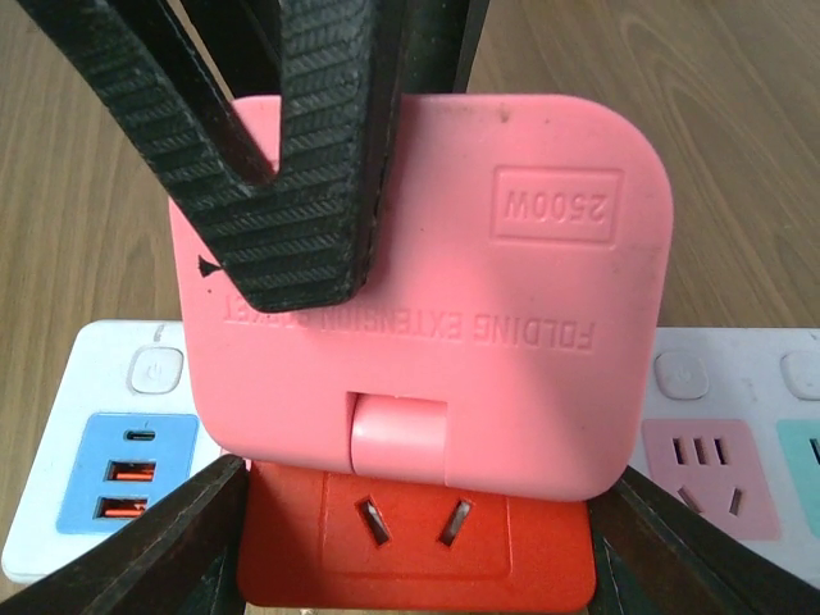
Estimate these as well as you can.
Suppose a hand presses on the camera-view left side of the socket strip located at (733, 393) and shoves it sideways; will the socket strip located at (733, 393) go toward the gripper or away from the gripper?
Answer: Away from the gripper.
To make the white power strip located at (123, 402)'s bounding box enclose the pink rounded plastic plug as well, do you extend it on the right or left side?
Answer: Right.
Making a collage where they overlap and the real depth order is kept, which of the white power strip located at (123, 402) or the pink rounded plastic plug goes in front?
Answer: The pink rounded plastic plug.
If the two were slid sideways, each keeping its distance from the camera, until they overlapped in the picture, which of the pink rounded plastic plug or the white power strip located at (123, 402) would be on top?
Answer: The pink rounded plastic plug.
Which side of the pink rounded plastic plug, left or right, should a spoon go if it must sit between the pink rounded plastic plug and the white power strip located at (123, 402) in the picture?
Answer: Left.
